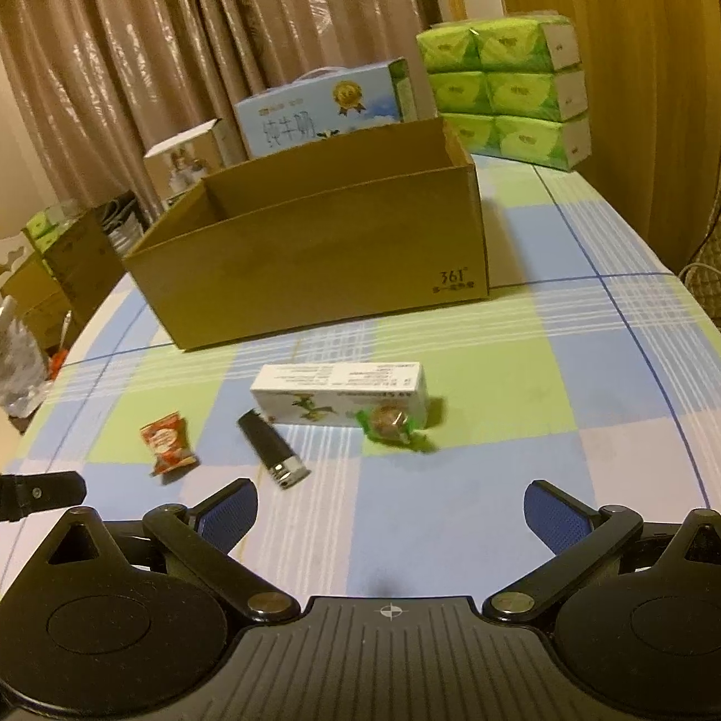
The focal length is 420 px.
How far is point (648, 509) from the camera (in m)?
0.201
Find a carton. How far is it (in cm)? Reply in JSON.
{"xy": [359, 223], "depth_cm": 31.0}
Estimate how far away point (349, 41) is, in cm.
106.2
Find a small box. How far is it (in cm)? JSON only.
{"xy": [306, 394], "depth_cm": 28.3}
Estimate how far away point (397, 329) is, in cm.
36.5
